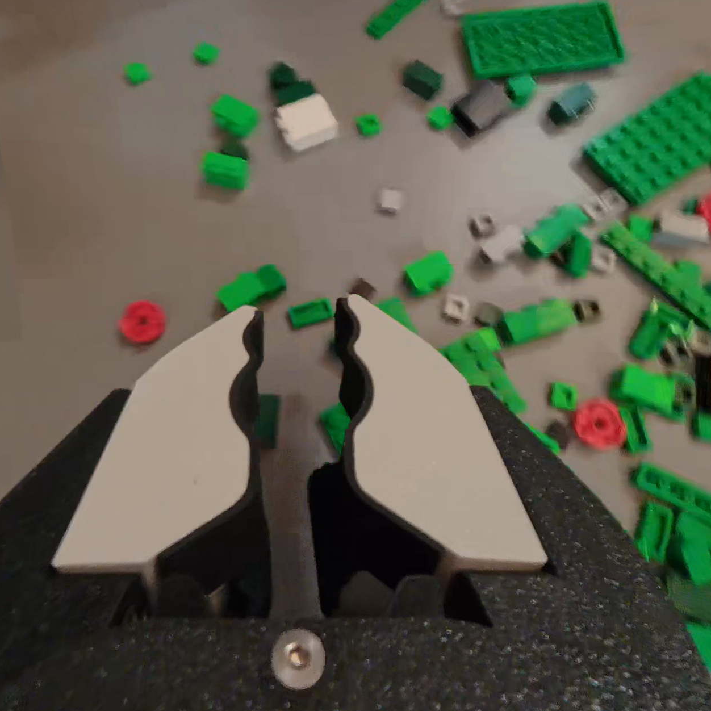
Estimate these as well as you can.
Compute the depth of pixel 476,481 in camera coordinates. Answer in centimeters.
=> ~7.8 centimeters
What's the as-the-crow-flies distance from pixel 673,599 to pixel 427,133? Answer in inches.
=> ~7.3 inches
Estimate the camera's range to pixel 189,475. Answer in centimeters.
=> ~7.3 centimeters
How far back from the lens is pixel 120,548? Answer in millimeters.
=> ~62 millimeters
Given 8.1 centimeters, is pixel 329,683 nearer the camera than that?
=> yes
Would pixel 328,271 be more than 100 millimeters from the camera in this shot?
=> yes
